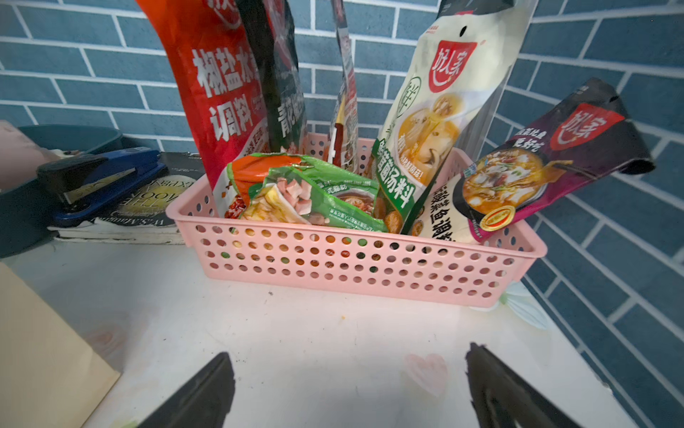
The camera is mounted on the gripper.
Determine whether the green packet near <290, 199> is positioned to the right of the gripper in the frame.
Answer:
No
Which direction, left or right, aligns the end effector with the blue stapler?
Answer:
Left
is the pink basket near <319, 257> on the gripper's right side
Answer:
No
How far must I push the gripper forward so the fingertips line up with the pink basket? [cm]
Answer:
13.1 cm
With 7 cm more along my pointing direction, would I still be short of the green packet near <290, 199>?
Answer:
Yes
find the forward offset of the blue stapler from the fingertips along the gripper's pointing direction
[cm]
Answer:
21.8 cm
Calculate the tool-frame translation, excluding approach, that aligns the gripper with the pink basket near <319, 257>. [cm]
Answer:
Left: 2.7 cm, down: 4.5 cm
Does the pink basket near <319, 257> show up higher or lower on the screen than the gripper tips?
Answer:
Higher
